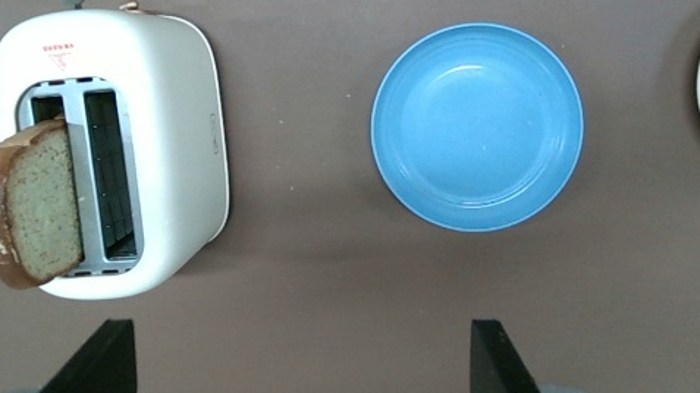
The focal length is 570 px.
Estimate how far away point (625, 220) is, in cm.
55.4
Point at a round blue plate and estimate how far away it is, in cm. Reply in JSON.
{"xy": [477, 113], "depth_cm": 54.7}
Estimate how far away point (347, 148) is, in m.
0.567
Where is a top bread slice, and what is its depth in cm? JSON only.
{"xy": [28, 201], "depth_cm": 37.2}
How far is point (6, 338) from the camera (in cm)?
61.4
